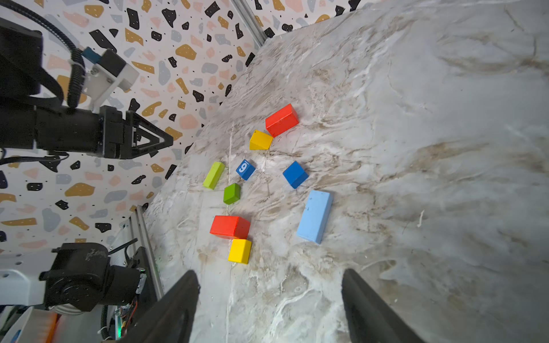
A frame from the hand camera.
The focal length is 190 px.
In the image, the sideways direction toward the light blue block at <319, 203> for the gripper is right.
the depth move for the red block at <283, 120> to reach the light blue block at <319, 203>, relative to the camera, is closer
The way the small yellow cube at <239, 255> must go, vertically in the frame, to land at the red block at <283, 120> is up.
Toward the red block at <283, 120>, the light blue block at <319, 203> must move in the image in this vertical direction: up.
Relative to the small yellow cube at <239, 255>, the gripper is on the right.
